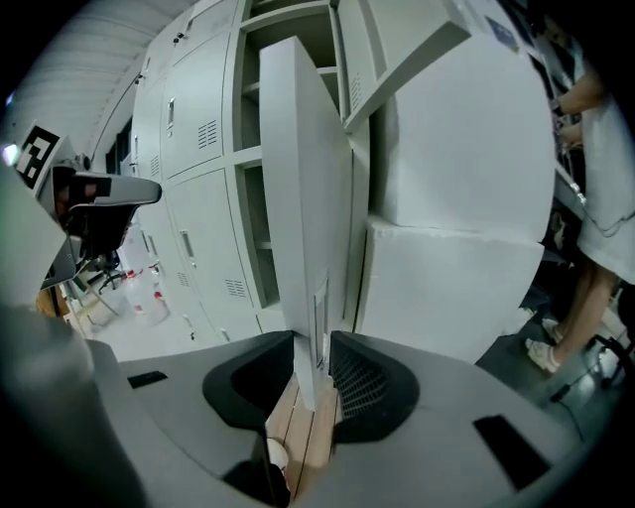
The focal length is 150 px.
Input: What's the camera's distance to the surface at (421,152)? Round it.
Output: 18 cm
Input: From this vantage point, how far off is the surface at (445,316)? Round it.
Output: 26 cm
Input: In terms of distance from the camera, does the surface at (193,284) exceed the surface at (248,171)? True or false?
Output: True
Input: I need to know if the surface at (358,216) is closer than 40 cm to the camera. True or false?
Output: True
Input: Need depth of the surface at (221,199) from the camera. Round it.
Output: 33 cm
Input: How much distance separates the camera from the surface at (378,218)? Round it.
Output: 29 cm
